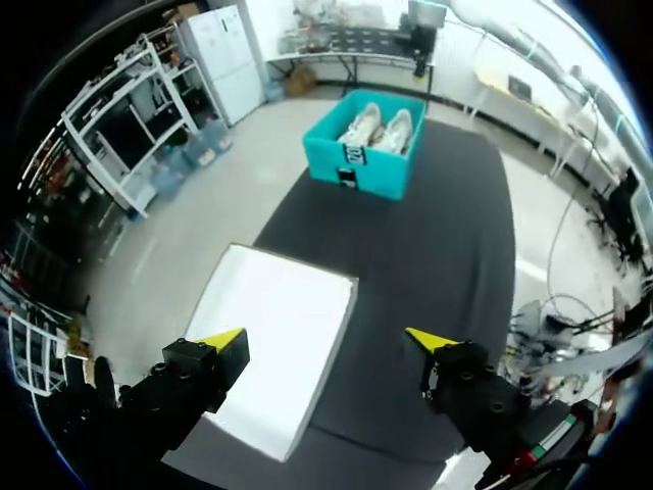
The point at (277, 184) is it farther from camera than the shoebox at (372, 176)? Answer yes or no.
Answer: Yes
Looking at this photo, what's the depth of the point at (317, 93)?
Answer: 268.0 centimeters
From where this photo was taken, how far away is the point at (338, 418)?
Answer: 34.5 centimeters
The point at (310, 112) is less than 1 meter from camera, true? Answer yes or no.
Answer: No
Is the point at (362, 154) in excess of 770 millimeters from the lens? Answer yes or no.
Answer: No
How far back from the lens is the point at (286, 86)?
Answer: 252.8 centimeters
